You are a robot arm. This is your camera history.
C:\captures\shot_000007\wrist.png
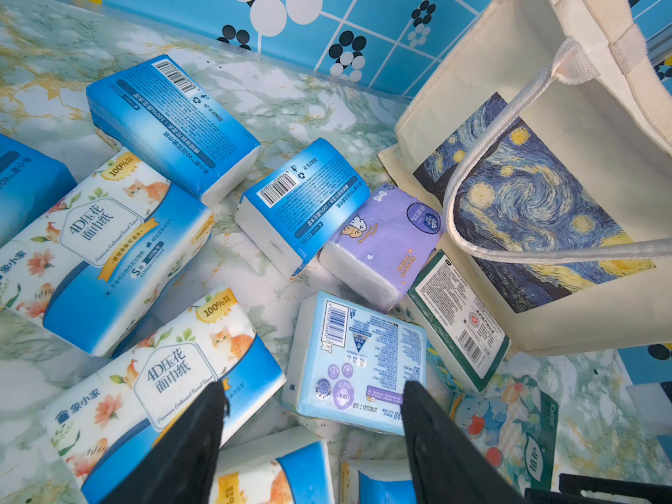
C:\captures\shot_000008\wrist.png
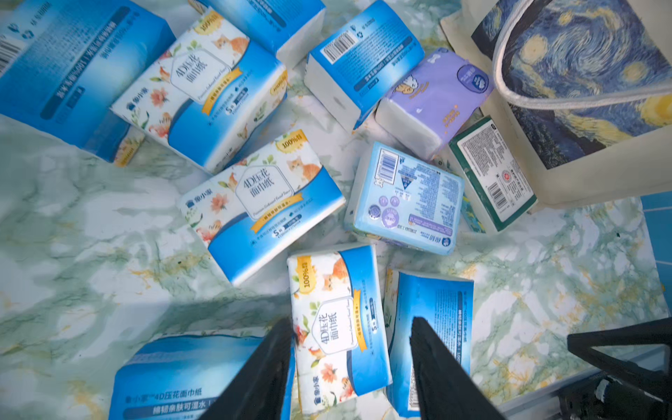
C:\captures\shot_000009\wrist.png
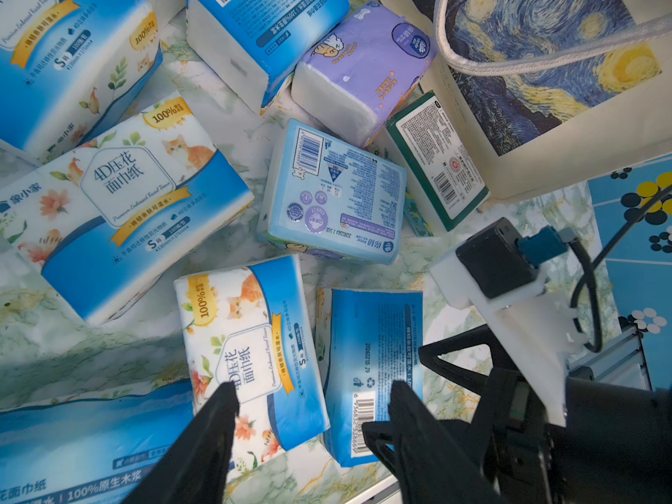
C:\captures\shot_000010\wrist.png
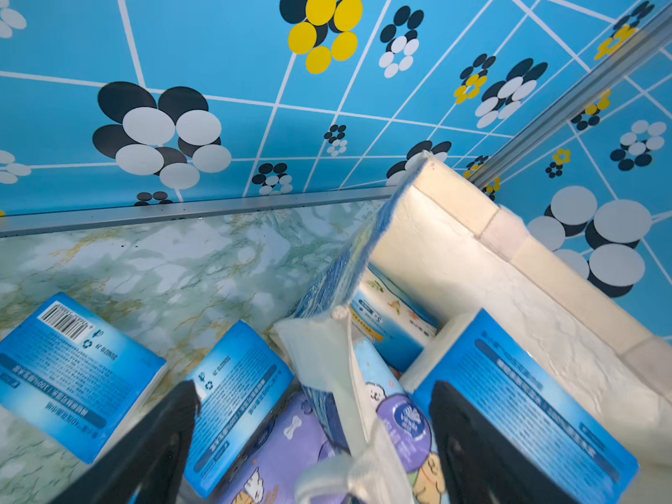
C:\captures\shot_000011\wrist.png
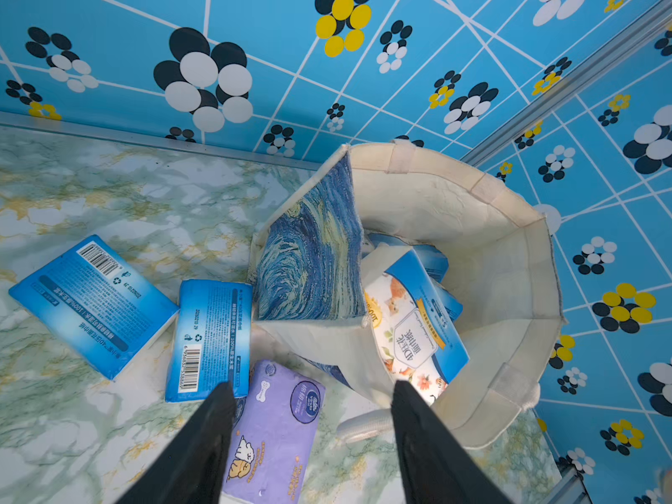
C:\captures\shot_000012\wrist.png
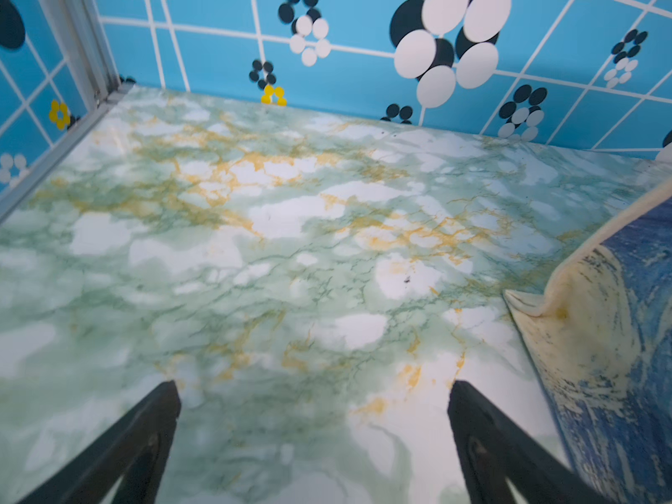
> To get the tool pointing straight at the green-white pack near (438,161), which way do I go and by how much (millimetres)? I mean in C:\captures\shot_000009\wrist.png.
148 mm right, 14 mm up.
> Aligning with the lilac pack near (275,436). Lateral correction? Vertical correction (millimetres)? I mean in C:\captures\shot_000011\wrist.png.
40 mm left, 268 mm down.
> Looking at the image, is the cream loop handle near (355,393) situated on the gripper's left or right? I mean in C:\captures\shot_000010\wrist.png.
Right.
